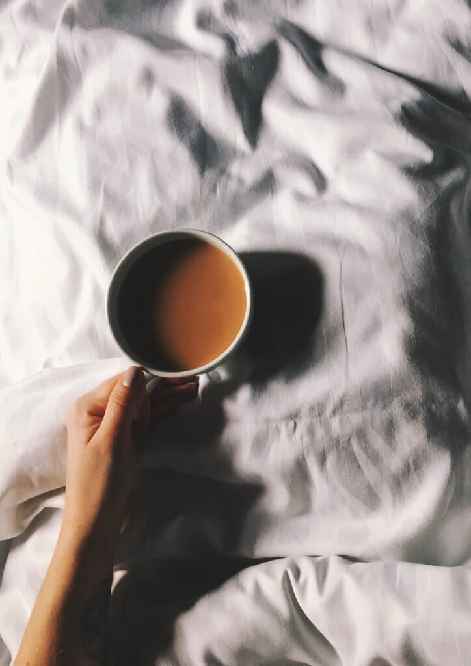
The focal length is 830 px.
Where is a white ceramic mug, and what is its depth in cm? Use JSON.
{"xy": [123, 272], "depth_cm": 54.1}
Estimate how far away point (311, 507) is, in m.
0.55
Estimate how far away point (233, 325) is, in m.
0.53
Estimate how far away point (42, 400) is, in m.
0.57
